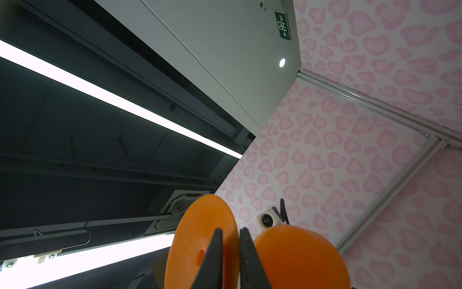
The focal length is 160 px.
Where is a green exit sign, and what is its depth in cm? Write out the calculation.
Location: (281, 16)
Edges: (280, 13), (286, 39)
Size in pixels = √((286 − 280)² + (39 − 13)²) = 27 px
Physical size ≈ 28.0 cm
Depth = focal length × physical size / size in pixels = 160 × 28.0 / 27 = 165.9 cm
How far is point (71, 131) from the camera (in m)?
1.90
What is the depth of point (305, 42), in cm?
65.6
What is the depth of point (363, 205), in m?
0.60
